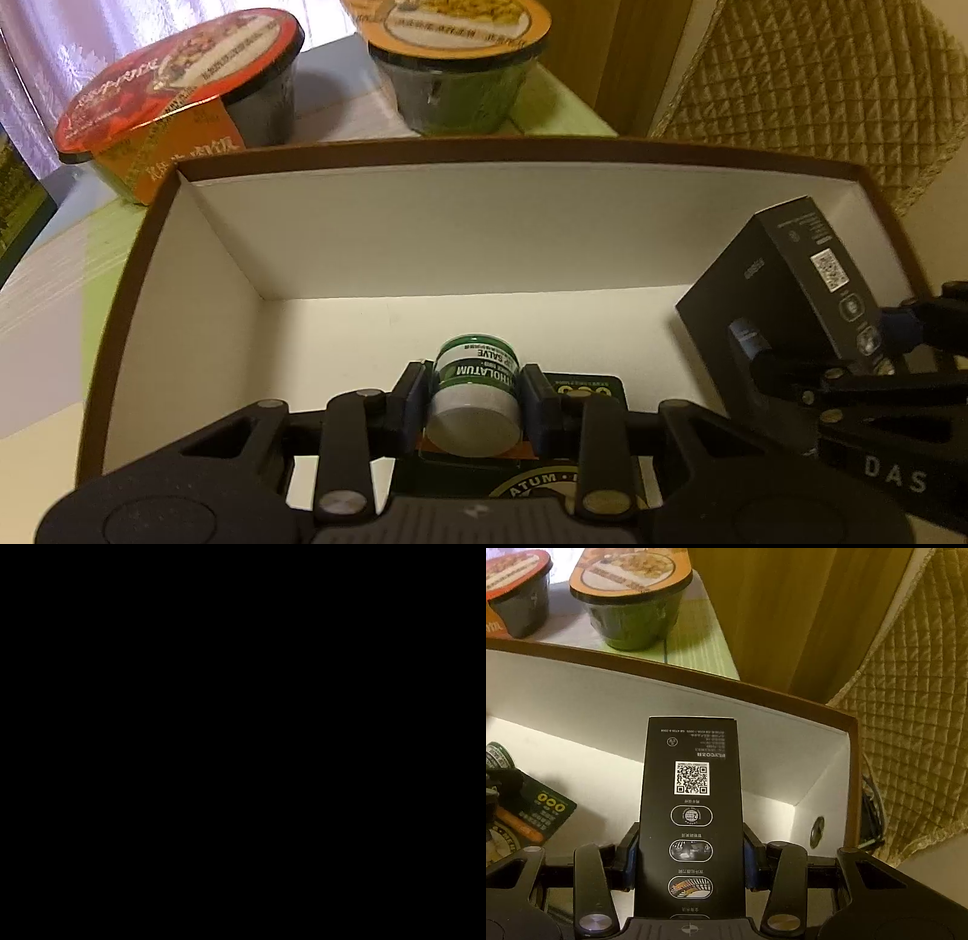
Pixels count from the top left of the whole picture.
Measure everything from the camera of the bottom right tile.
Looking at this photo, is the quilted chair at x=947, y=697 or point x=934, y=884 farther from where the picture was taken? That would be point x=934, y=884.
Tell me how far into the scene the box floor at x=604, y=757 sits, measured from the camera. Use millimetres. Around 261 millimetres.
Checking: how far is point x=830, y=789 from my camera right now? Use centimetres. Somewhere near 17.9 centimetres.
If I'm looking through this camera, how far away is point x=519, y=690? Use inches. Depth: 8.5 inches.
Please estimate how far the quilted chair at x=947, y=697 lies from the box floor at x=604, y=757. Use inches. approx 21.5 inches
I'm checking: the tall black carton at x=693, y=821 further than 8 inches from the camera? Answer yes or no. no
